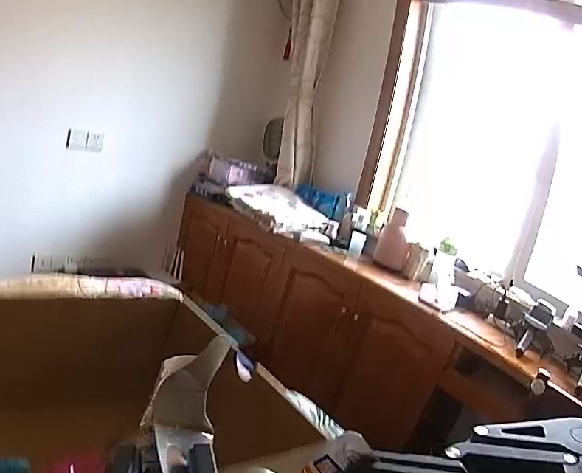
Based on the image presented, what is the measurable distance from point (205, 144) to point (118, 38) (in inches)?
28.28

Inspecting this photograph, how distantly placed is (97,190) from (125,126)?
0.33 meters

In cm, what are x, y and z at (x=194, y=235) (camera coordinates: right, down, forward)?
(-48.1, -0.6, 224.6)

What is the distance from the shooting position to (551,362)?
1271mm

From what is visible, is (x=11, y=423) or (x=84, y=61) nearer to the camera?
(x=11, y=423)

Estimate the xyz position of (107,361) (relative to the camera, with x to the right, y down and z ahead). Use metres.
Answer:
(-0.179, 0.120, 0.405)

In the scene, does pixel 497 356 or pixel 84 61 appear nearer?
pixel 497 356

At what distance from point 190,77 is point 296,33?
567 millimetres

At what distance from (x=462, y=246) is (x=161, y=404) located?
189.4 centimetres

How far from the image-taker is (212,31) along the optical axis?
2123 mm

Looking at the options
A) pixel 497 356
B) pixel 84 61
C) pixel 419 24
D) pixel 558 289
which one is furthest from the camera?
pixel 419 24

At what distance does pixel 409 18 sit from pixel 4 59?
5.745ft

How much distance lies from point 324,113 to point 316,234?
700 mm

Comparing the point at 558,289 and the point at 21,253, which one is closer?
the point at 558,289

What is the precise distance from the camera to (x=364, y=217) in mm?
1962

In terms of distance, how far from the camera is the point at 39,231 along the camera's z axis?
1.84 metres

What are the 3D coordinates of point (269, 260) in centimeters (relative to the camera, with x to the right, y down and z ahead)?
(-8.8, 9.7, 186.9)

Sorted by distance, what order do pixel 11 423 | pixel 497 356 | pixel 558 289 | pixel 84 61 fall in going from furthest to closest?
pixel 84 61
pixel 558 289
pixel 497 356
pixel 11 423

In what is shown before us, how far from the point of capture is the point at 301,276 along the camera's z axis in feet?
5.70

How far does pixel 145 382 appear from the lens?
44.2 centimetres

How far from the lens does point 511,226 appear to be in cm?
170.5

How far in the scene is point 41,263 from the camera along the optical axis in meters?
1.89

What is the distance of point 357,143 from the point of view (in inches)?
81.80
